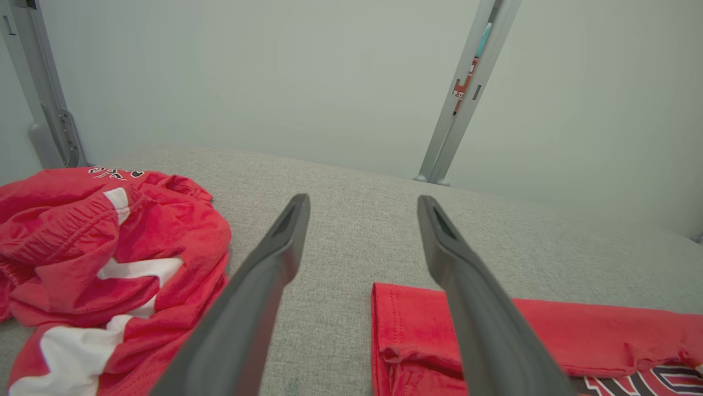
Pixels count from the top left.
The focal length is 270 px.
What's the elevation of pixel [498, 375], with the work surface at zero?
133 millimeters.
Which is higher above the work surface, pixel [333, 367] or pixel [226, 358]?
Pixel [226, 358].
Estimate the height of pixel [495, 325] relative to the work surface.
135 millimeters.
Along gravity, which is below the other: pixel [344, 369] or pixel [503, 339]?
Pixel [344, 369].
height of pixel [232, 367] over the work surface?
121 millimeters.
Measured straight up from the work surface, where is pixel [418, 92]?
79 millimeters.
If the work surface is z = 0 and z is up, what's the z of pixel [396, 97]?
56 millimeters.
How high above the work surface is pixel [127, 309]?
17 millimeters.
